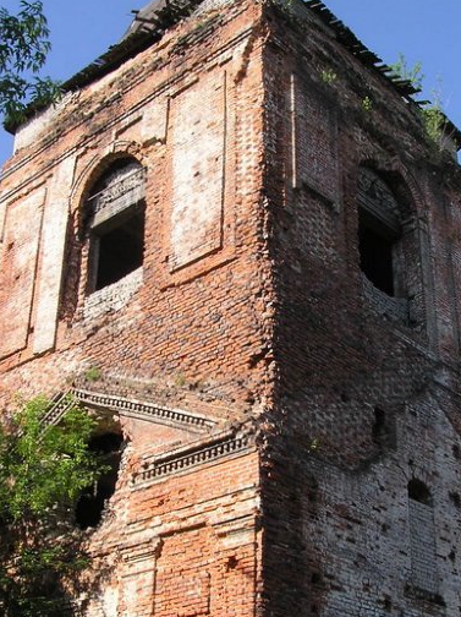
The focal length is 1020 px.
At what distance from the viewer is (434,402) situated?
39.8 feet

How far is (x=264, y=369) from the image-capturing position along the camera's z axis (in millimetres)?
9839

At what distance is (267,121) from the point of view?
11440 mm

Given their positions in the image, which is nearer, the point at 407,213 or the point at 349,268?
the point at 349,268

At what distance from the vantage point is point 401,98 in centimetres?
1480

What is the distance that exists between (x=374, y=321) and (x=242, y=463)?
3.15m

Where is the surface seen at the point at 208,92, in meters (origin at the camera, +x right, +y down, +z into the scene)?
(-0.27, -2.61, 12.44)

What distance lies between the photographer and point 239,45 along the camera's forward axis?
482 inches

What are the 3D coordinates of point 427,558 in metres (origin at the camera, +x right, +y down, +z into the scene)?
(2.10, 2.67, 10.75)

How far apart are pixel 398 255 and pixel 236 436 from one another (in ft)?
16.7

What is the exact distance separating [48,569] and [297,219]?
4604 mm

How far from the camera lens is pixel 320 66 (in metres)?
12.7

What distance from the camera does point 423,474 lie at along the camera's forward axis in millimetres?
11301

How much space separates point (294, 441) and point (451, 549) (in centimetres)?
284

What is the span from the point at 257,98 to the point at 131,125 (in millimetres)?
2520

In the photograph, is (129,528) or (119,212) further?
(119,212)

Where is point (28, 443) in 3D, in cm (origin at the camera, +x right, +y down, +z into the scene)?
(-217, 145, 1083)

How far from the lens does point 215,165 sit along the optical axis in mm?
11719

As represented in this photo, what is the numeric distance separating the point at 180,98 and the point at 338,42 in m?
2.43

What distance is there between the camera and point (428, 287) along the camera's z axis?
1322 cm

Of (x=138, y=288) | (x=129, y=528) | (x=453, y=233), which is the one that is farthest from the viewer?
(x=453, y=233)

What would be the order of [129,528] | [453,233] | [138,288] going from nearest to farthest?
1. [129,528]
2. [138,288]
3. [453,233]
